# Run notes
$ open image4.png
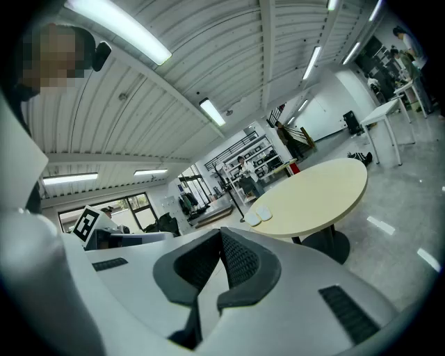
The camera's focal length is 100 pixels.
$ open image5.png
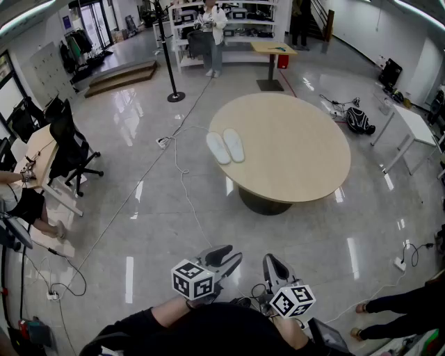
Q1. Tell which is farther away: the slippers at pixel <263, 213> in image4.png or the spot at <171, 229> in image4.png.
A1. The spot at <171, 229> in image4.png.

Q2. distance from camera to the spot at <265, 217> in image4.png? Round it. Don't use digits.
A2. Sixty-seven centimetres.

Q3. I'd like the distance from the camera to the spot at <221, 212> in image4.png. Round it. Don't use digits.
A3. Four hundred twenty-four centimetres.

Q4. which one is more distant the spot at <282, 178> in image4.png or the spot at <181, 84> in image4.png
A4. The spot at <282, 178> in image4.png.

